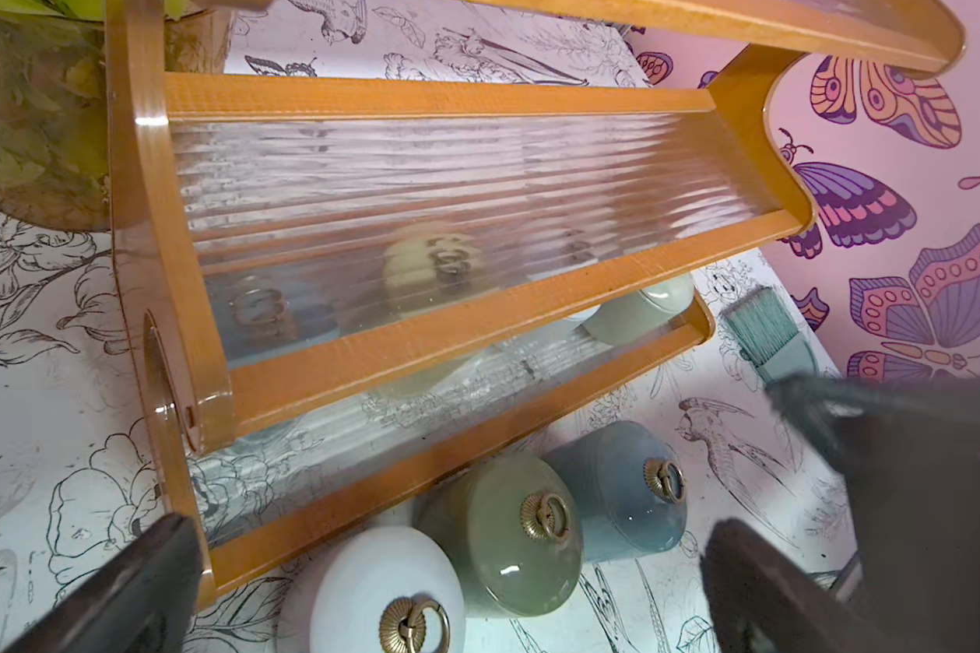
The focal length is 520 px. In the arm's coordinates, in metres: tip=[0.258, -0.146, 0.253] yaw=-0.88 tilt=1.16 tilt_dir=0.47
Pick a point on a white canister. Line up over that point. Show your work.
White canister: pixel (374, 607)
Going straight down, the gripper lands at: (242, 624)
Error right in the picture: about 0.042 m
Error up in the picture: about 0.003 m
Picture right, in the arm's axes = (cos(yaw), sin(yaw)) = (cos(-0.88), sin(-0.88)) = (0.637, -0.771)
Picture up, in the arm's axes = (-sin(yaw), cos(yaw)) = (0.771, 0.637)
Move = error right * picture right + error up * picture up = 0.042 * (0.637, -0.771) + 0.003 * (0.771, 0.637) = (0.029, -0.030) m
Target = tip + move = (0.258, -0.146) + (0.029, -0.030) = (0.287, -0.176) m
Length of the move = sqrt(0.029^2 + (-0.030)^2) = 0.042 m
Lined up already (within 0.02 m)? 0.042 >= 0.02, so no
